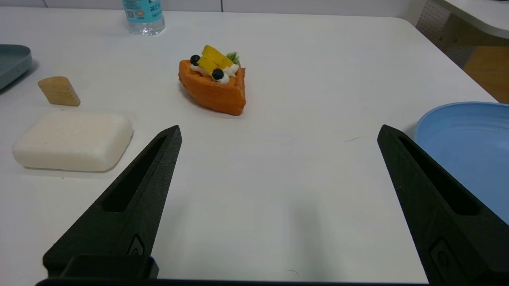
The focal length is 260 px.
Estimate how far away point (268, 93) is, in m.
0.340
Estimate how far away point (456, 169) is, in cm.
24.4
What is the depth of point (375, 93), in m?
0.343
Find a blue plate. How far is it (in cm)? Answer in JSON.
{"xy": [465, 139], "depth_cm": 27.4}
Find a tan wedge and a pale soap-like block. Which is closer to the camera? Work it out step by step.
Tan wedge: at (59, 91), depth: about 29.8 cm
Pale soap-like block: at (73, 140), depth: about 22.9 cm
Compare the depths: 22.9 < 29.8
Answer: pale soap-like block
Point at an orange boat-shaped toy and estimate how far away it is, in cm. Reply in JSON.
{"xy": [212, 85], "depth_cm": 28.3}
